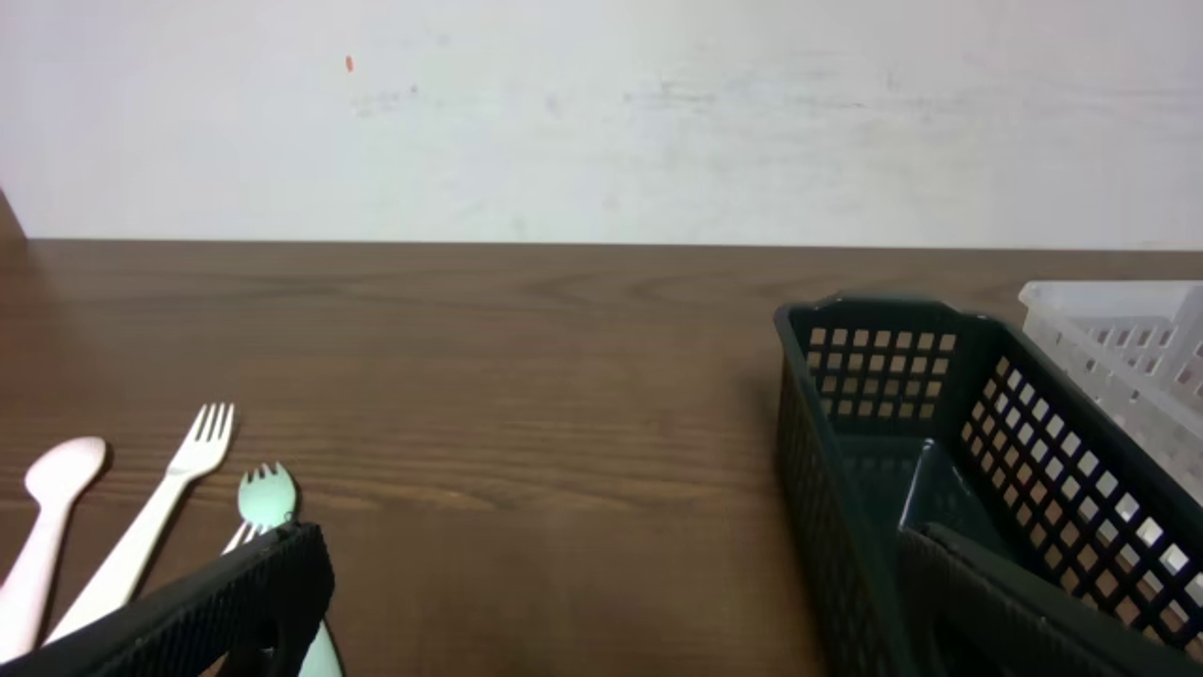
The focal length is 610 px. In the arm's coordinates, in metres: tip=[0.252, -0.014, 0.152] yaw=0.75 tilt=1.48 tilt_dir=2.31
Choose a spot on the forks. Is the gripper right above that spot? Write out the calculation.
Forks: pixel (160, 508)
Going straight down, the gripper lands: below the picture
Offset right in the picture: about -0.224 m
Offset up in the picture: about 0.158 m
Picture right, in the arm's axes = (cos(yaw), sin(yaw)) = (cos(0.75), sin(0.75)) = (0.732, 0.682)
Picture up, in the arm's axes = (-sin(yaw), cos(yaw)) = (-0.682, 0.732)
Move = offset right * picture right + offset up * picture up = -0.224 * (0.732, 0.682) + 0.158 * (-0.682, 0.732) = (-0.272, -0.037) m
New position = tip + move = (0.252, -0.014) + (-0.272, -0.037) = (-0.020, -0.051) m
Distance to move = sqrt((-0.272)^2 + (-0.037)^2) = 0.275 m
Lined up (within 0.02 m)? 0.275 >= 0.02, so no
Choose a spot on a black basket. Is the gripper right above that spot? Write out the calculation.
Black basket: pixel (884, 433)
Going straight down, the gripper lands: below the picture
Offset right in the picture: about 0.175 m
Offset up in the picture: about 0.223 m
Picture right, in the arm's axes = (cos(yaw), sin(yaw)) = (cos(0.75), sin(0.75)) = (0.732, 0.682)
Picture up, in the arm's axes = (-sin(yaw), cos(yaw)) = (-0.682, 0.732)
Move = offset right * picture right + offset up * picture up = 0.175 * (0.732, 0.682) + 0.223 * (-0.682, 0.732) = (-0.024, 0.283) m
New position = tip + move = (0.252, -0.014) + (-0.024, 0.283) = (0.228, 0.269) m
Distance to move = sqrt((-0.024)^2 + 0.283^2) = 0.284 m
Lined up (within 0.02 m)? 0.284 >= 0.02, so no
